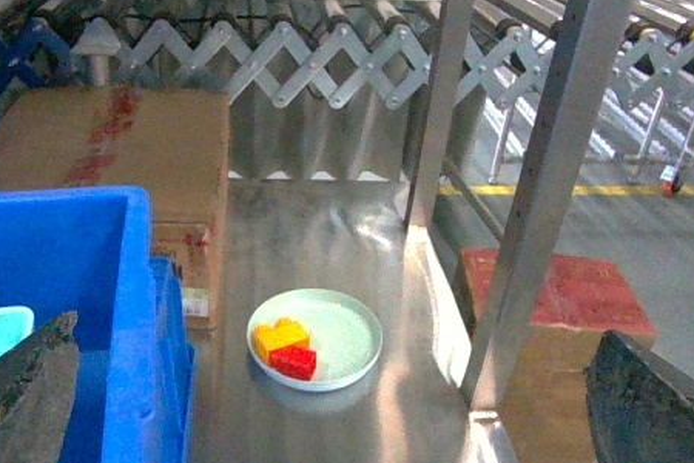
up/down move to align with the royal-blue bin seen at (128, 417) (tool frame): 18.0 cm down.
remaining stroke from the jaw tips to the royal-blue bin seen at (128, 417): 13.6 cm.
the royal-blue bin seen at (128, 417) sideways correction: 8.4 cm to the left.
